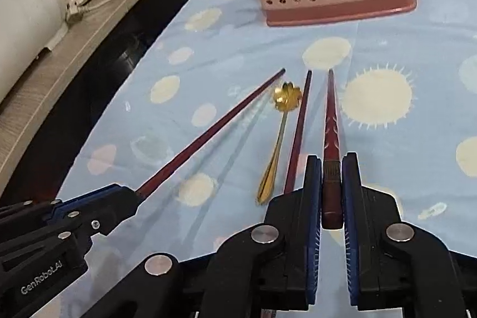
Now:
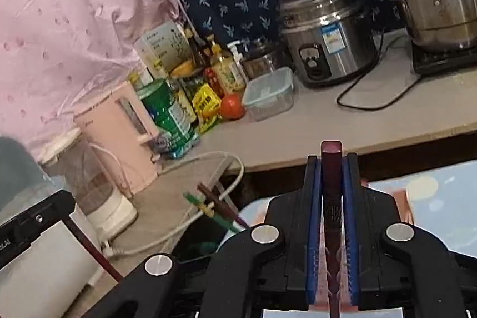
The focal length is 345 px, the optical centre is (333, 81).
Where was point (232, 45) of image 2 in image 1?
out of view
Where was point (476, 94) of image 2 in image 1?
out of view
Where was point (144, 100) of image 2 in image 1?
out of view
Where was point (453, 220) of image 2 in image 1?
out of view
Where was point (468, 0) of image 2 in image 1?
out of view
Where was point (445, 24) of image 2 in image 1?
out of view
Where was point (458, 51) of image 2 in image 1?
out of view
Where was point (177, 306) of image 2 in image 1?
on the gripper
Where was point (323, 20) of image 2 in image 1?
out of view
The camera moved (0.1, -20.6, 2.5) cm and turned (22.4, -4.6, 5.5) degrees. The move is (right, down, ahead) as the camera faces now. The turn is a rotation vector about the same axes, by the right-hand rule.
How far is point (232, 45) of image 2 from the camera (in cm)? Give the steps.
In image 1: out of view, so can't triangulate
Depth by eye ≈ 122.9 cm
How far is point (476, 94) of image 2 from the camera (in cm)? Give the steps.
In image 1: out of view, so can't triangulate
Depth by eye ≈ 67.2 cm
